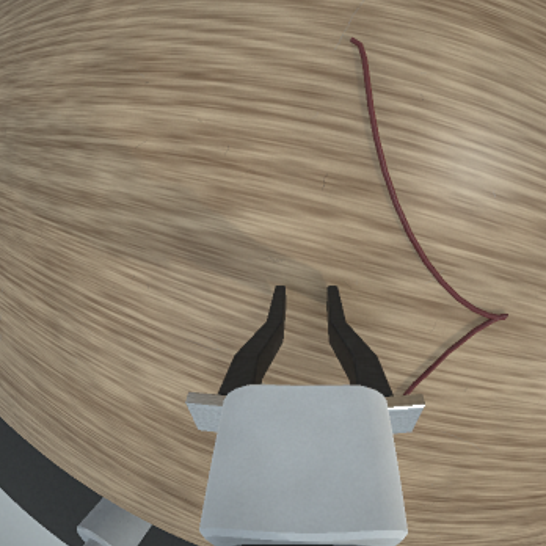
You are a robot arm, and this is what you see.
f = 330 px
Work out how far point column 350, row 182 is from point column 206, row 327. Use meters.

0.123 m

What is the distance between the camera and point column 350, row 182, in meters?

0.165 m

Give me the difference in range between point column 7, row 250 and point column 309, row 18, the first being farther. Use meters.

0.107 m

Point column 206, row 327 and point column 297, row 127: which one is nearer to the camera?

point column 297, row 127

